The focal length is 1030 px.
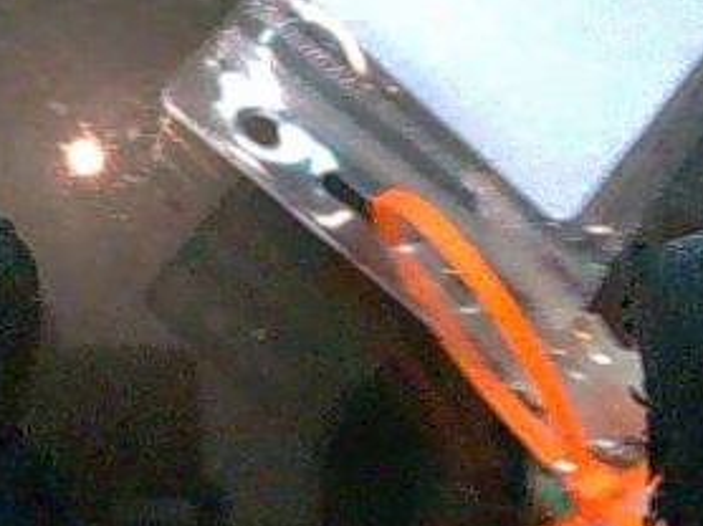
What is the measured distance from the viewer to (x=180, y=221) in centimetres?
18.3

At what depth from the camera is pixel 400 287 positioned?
130 millimetres

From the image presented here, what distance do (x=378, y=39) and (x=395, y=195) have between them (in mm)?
23

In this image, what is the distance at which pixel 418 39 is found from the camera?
138mm

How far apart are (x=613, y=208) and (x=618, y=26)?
0.088 feet

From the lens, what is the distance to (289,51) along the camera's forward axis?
0.438 ft

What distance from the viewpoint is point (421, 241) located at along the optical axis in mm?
131

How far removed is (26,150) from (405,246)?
86 millimetres

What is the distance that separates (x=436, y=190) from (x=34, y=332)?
2.19 inches

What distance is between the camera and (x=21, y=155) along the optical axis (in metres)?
0.182

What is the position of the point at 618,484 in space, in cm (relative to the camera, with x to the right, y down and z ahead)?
(3.1, 2.6, 12.7)

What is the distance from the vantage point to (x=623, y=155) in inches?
5.58

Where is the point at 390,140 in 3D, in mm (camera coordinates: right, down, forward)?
(5, -16, 134)

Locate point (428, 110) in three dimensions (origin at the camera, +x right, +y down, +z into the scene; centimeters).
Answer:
(1.0, -2.0, 13.6)

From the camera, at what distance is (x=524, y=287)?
133mm

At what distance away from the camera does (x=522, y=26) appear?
5.59 inches
